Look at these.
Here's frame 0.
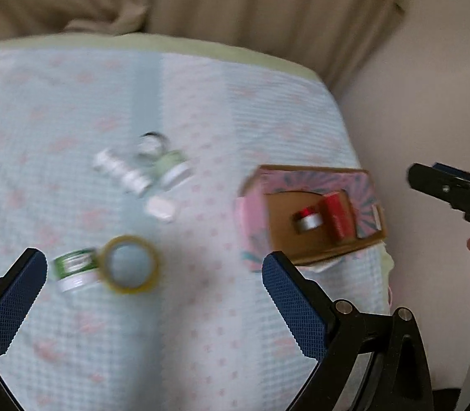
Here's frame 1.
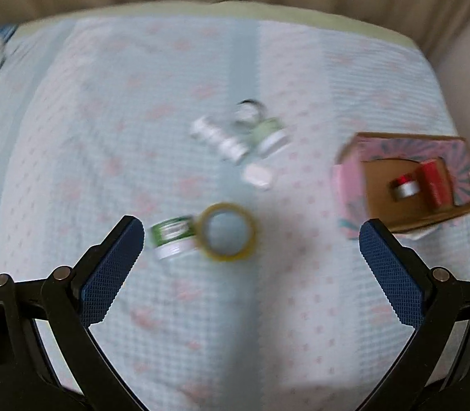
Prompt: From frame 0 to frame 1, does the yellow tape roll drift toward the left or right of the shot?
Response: right

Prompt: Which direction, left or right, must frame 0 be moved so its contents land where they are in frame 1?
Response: right

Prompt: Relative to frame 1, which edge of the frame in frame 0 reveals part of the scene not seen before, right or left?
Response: right

